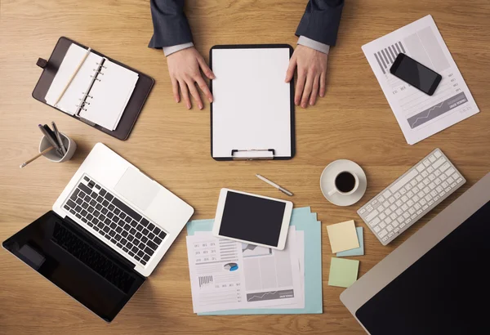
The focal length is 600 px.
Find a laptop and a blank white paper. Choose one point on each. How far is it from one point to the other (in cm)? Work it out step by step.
Laptop: at (102, 233), depth: about 164.7 cm
Blank white paper: at (251, 101), depth: about 164.1 cm
Offset across the image: about 54.2 cm
Depth offset = 164.7 - 164.1 = 0.6 cm
Straight-line distance = sqrt(offset across the image^2 + depth offset^2) = sqrt(54.2^2 + 0.6^2) = 54.2 cm
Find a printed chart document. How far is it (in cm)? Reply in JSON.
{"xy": [408, 97], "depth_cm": 164.0}
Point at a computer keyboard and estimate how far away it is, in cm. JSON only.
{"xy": [411, 196], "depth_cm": 161.3}
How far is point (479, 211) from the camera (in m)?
1.32
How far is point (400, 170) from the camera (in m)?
1.64
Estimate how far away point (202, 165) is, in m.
1.65
